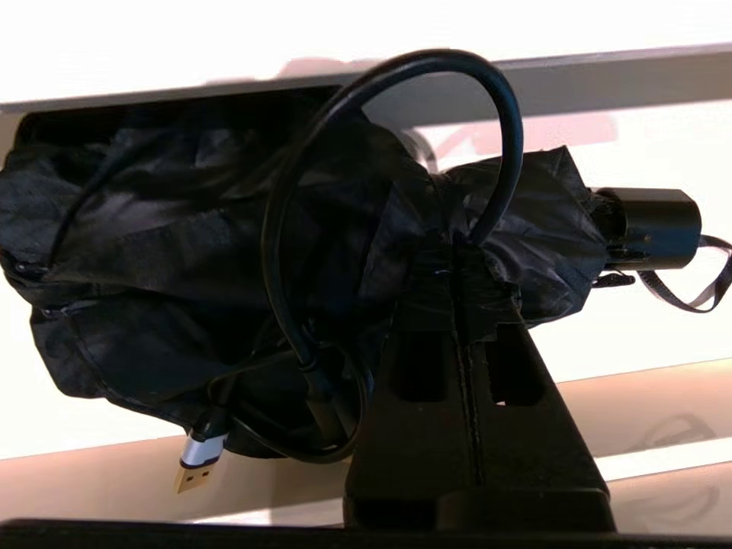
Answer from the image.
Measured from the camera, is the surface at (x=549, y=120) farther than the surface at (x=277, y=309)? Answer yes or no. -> Yes
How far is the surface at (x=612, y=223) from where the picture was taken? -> About 0.205 m
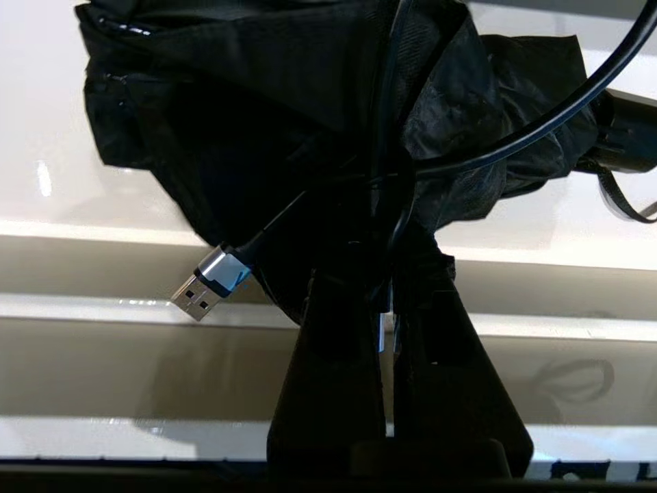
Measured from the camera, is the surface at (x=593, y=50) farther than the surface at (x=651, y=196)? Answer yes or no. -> No
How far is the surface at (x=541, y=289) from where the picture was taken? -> About 0.241 m
